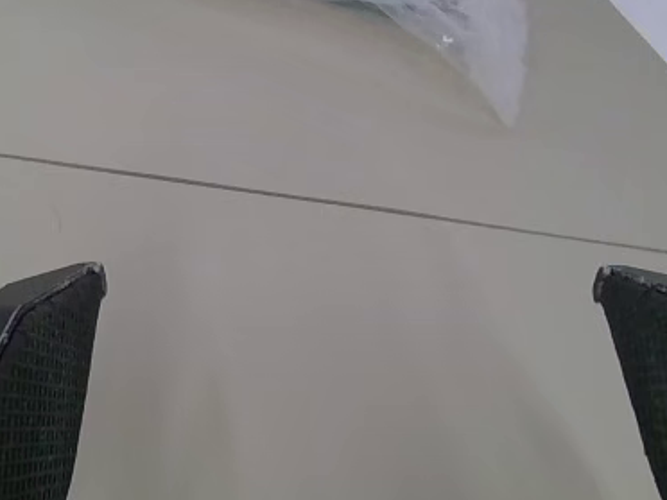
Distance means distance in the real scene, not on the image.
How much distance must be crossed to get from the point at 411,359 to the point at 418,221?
76 millimetres

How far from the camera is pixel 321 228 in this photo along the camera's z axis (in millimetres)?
237

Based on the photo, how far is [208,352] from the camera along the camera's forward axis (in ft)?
0.57

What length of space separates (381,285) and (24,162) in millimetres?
120

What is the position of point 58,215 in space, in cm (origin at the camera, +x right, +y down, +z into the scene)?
(-8.2, -1.0, 20.3)

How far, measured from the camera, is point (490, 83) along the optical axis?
35.9cm

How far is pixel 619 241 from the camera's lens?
290 millimetres

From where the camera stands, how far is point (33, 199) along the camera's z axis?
0.674 feet

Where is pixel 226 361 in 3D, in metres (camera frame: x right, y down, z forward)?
(-0.027, 0.028, 0.175)

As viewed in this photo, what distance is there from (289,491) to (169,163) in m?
0.13

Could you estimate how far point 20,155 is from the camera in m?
0.22

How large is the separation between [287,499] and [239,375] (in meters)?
0.03

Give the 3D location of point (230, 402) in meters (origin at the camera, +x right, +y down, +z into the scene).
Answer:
(-0.024, 0.036, 0.165)

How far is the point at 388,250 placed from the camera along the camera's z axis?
0.24 m

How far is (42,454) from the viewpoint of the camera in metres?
0.07

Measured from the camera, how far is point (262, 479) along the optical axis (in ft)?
0.50

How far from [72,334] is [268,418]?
87 millimetres
